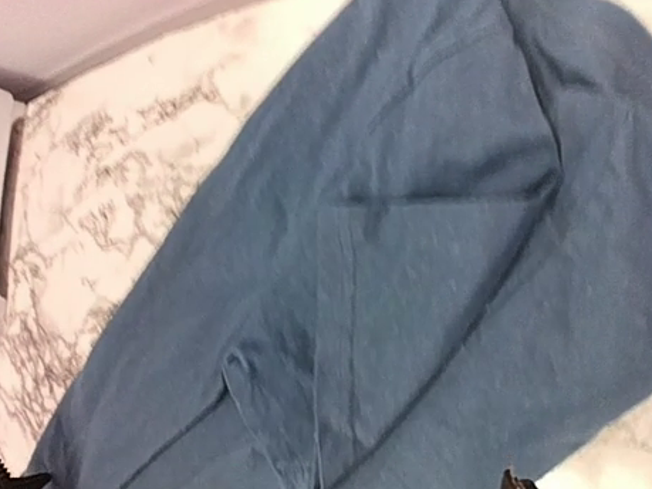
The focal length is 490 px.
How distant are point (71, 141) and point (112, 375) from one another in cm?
24.6

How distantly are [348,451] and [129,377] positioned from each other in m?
0.20

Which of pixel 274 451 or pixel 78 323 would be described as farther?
pixel 78 323

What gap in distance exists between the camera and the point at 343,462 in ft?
0.80

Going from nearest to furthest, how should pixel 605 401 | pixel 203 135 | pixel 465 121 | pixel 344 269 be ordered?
pixel 605 401, pixel 465 121, pixel 344 269, pixel 203 135

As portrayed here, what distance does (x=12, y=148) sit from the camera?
1.830 feet

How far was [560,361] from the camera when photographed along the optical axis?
0.19 m

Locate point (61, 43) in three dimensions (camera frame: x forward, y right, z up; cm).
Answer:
(45.1, -28.8, 22.0)

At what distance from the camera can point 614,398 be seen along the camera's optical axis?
175 millimetres

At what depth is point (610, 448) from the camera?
0.17 meters

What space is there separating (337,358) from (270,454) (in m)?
0.08

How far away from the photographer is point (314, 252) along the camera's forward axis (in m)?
0.27

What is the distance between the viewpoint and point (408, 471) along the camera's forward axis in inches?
8.76

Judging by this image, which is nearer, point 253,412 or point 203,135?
point 253,412

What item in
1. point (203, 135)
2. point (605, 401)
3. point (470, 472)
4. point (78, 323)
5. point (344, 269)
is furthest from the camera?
point (78, 323)

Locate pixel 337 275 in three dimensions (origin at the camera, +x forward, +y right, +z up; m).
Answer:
(0.259, 0.006, -0.016)

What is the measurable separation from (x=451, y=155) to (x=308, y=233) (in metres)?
0.09

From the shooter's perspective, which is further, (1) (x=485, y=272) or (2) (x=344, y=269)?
(2) (x=344, y=269)

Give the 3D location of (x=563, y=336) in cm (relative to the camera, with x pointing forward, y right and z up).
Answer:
(19.1, 10.2, -3.9)

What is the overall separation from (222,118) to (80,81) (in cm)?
25.7

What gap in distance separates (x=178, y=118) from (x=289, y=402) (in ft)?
0.73

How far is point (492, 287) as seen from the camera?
212 mm

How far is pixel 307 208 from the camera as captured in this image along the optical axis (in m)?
0.27
